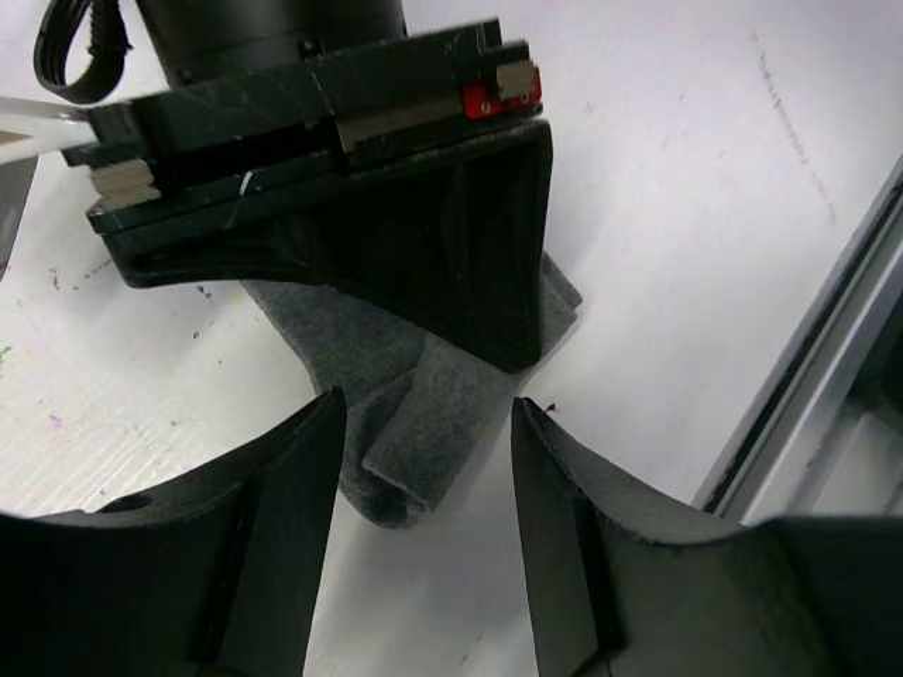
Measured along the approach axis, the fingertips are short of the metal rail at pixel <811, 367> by 4.5 cm.
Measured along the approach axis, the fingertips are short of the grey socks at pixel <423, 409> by 1.5 cm.
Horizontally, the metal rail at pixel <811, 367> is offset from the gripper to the right.
